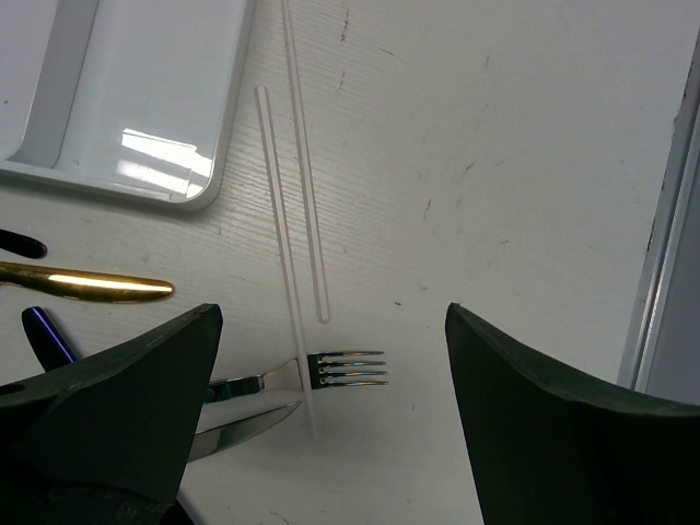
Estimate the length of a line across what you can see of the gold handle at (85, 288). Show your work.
Physical size: about 1.7 cm
Endpoints: (84, 299), (88, 271)
Size in the image = sqrt((88 - 84)^2 + (299 - 271)^2) = 28 px
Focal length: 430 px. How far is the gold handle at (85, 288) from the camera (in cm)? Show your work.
Distance from the camera = focal length * physical size / size in the image = 430 * 1.7 / 28 = 26.1 cm
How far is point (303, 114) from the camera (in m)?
0.280
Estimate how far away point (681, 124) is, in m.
0.346
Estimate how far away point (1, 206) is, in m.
0.246
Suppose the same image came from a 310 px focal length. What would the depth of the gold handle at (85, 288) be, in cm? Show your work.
Distance from the camera = focal length * physical size / size in the image = 310 * 1.7 / 28 = 18.8 cm
